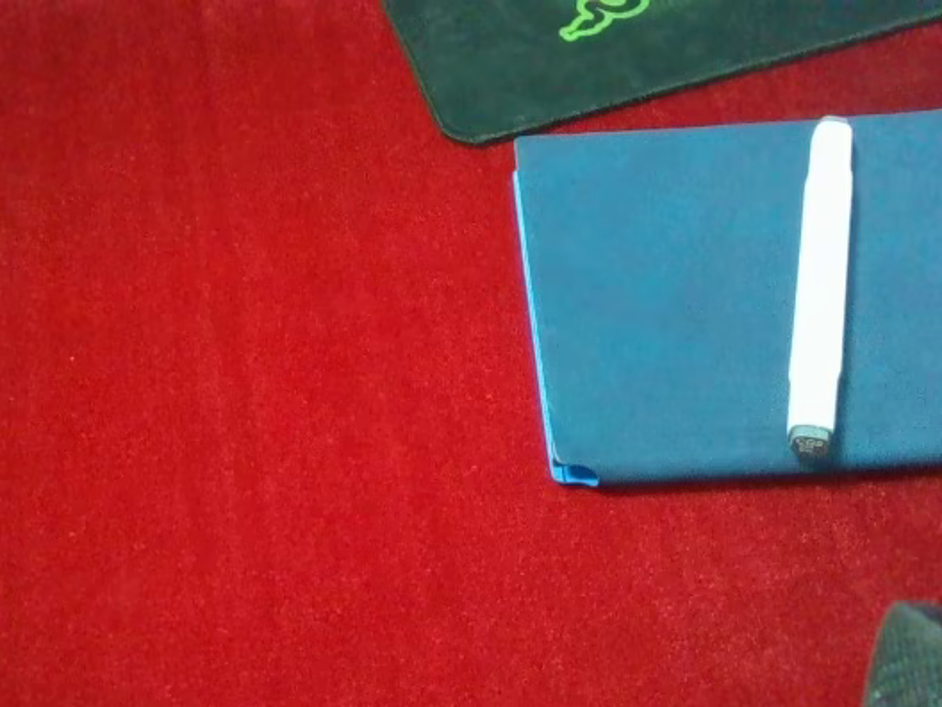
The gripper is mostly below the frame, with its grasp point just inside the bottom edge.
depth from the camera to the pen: 399 mm
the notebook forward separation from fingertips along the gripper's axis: 289 mm
